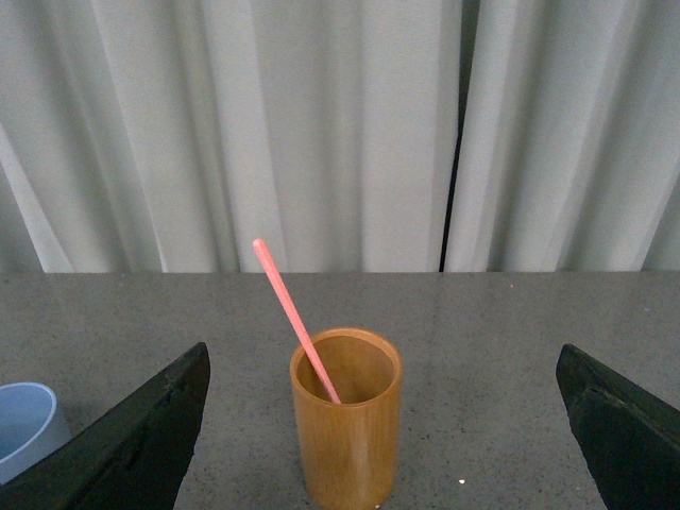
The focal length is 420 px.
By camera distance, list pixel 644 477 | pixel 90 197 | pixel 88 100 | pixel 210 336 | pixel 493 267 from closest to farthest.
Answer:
pixel 644 477 < pixel 210 336 < pixel 88 100 < pixel 90 197 < pixel 493 267

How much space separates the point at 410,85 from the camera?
1.694 ft

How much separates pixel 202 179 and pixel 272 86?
0.188m

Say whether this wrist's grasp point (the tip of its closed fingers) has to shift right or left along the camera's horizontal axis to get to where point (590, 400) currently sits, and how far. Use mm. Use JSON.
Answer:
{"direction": "right", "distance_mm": 44}

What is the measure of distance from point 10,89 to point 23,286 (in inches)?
11.70

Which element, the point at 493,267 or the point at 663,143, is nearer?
the point at 663,143

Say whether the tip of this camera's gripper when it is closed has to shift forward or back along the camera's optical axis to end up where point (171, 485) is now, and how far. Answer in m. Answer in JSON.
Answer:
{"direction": "back", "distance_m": 0.017}

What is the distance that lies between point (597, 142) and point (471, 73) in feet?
0.665

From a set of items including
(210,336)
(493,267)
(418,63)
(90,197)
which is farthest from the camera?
(493,267)

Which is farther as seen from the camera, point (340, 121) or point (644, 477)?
point (340, 121)

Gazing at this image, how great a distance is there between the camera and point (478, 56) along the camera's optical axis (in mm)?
509

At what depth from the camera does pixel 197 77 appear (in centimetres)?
55.7

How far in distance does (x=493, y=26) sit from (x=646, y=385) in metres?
0.436

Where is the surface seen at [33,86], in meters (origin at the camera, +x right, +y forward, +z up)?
(-0.386, 0.526, 0.219)

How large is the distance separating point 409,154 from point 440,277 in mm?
201

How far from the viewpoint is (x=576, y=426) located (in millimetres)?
92

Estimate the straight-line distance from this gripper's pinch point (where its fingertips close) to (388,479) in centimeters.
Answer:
28.5

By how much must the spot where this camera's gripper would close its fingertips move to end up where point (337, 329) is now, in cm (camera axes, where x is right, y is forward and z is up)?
(-1.0, 23.9, -3.3)

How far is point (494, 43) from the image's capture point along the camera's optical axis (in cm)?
48.9

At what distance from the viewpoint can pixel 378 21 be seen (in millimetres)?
486

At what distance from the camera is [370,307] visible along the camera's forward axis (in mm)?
589

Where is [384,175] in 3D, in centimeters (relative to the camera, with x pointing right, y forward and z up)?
(6.0, 58.7, 11.8)

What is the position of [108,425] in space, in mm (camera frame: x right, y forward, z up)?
(-40, 72, -28)

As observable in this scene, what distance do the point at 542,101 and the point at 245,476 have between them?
1.865 ft

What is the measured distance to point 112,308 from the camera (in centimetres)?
59.8

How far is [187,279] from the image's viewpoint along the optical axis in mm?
662

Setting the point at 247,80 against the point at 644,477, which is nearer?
the point at 644,477
